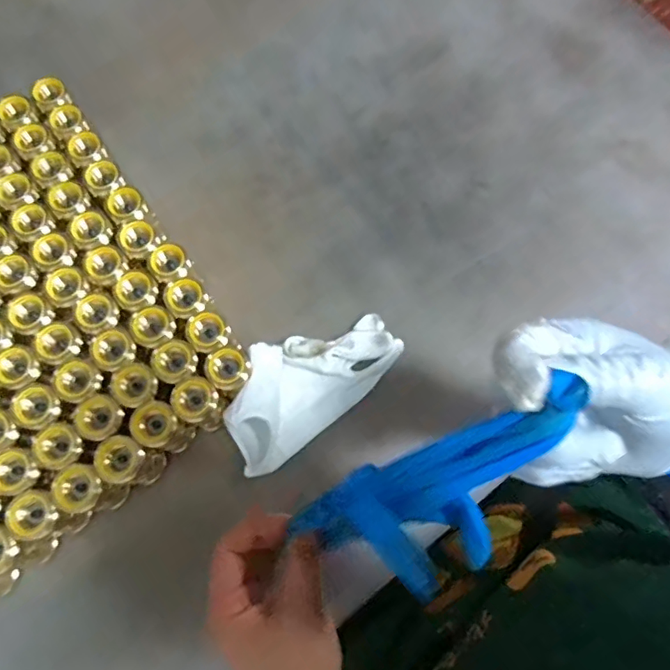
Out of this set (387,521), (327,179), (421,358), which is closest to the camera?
(387,521)

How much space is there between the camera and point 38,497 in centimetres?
34.0

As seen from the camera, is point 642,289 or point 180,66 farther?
point 180,66

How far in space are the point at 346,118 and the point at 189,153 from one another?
15.2 cm

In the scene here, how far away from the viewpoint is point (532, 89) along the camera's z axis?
19.36 inches

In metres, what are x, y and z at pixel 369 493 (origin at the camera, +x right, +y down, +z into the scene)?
(0.017, 0.080, 0.255)

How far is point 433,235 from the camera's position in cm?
45.9

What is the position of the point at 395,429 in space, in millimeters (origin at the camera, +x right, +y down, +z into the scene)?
(49, 76, 408)

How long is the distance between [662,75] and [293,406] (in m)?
0.485

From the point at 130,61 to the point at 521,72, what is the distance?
1.282 ft

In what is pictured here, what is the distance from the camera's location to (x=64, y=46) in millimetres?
510

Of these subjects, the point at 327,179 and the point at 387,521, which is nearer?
the point at 387,521

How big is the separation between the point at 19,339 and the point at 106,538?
0.164 metres

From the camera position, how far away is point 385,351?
40.3cm

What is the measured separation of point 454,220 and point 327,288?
0.133 meters

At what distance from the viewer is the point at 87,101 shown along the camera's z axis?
49.5 cm

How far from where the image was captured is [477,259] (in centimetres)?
45.1

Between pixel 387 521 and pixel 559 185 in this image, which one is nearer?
pixel 387 521

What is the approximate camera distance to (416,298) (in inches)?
17.37

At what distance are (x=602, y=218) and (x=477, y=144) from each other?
133 millimetres

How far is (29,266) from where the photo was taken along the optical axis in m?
0.384

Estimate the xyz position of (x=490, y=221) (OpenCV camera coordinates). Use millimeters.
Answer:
(141, -103, 461)

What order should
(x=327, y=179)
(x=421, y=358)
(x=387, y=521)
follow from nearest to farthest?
(x=387, y=521)
(x=421, y=358)
(x=327, y=179)
